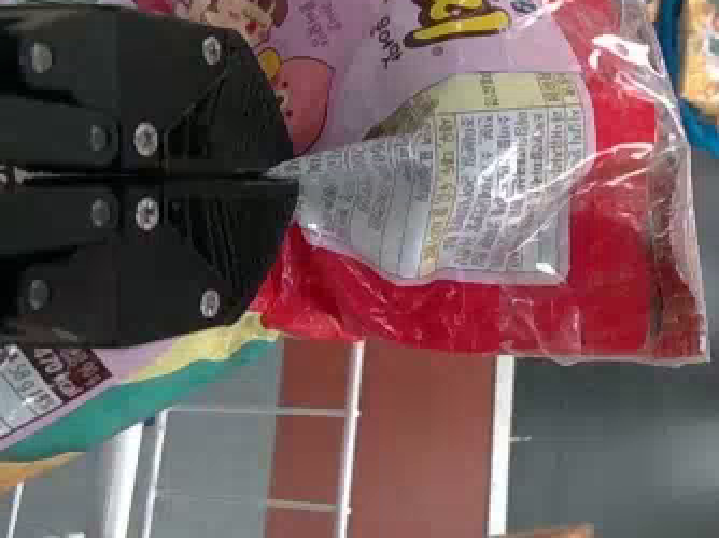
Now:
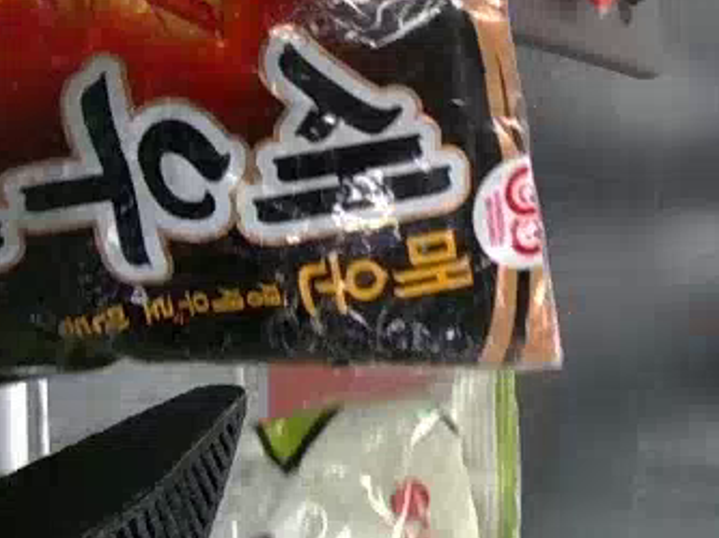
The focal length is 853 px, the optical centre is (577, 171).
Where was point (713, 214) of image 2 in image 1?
out of view
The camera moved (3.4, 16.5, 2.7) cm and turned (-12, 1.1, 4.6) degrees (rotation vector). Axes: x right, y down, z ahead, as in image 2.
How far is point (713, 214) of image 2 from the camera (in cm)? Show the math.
Same point in image 1: out of view, so can't triangulate
Depth by eye ~ 480.2 cm
